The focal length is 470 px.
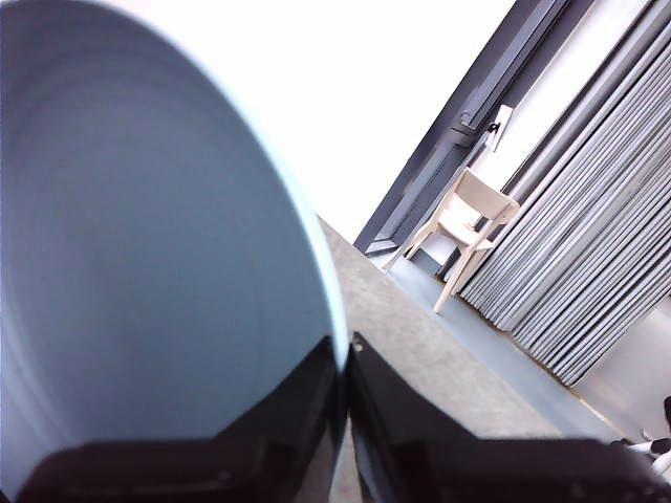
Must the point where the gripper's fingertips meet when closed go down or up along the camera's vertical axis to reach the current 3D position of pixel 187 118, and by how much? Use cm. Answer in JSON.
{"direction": "up", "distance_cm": 6.7}

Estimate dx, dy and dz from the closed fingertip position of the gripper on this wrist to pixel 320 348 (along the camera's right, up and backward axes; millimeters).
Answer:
(-6, 3, 14)

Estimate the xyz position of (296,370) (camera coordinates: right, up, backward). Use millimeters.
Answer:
(-11, -26, -106)

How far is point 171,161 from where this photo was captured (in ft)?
0.500

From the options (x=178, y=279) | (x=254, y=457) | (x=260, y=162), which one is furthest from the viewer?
(x=178, y=279)

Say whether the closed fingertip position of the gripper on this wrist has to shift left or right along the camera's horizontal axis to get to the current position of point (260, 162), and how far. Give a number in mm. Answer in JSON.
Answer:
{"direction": "left", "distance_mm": 24}

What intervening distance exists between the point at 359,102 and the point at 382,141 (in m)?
0.246

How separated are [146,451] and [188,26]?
2.230 ft

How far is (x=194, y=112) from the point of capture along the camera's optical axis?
143 mm

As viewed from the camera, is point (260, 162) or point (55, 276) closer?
point (260, 162)

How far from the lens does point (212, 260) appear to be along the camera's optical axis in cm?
15.6

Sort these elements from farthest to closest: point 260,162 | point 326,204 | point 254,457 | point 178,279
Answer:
point 326,204 > point 178,279 > point 260,162 > point 254,457

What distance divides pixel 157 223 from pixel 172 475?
12.2 cm

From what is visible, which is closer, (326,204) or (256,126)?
(256,126)

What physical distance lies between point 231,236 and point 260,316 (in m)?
0.027

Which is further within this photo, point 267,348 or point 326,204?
point 326,204

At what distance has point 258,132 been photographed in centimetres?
12.9

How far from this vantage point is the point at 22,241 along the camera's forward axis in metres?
0.182

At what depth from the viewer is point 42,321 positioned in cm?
18.9

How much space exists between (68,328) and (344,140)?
1010 mm

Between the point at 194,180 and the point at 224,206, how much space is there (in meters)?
0.013

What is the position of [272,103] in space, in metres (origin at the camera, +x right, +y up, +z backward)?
(-0.128, 0.268, -0.857)

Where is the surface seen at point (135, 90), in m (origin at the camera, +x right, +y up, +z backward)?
(-0.064, 0.050, -0.148)

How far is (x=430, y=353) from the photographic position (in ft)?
2.478

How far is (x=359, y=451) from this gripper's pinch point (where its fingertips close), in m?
0.030

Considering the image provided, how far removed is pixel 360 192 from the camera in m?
1.413

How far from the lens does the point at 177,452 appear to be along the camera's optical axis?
0.184ft
